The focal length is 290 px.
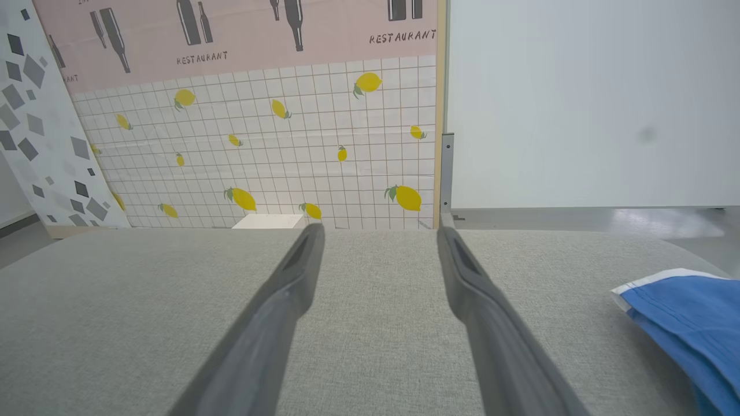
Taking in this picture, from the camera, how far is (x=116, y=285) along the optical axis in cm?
34.8

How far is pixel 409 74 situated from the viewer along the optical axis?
2.534 feet

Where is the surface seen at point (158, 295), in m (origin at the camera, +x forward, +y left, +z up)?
(0.322, 0.244, -0.102)

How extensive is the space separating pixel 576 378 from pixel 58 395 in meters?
0.406

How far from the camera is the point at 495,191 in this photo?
1.041 metres

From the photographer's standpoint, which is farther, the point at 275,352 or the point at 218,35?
the point at 218,35

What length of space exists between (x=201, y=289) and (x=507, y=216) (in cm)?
103.7

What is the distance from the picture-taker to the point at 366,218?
0.978m

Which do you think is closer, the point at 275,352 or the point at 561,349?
the point at 275,352

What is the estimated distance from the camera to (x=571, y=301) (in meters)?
0.271

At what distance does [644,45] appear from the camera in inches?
30.83

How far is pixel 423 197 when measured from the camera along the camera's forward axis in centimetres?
90.9

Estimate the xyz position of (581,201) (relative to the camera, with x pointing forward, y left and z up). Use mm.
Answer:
(1011, -756, 17)

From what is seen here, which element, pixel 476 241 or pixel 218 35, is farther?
pixel 218 35

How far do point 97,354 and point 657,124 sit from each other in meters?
1.367

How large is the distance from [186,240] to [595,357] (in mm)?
535

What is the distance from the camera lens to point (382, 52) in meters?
0.760

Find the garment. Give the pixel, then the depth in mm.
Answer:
(691,320), 191 mm
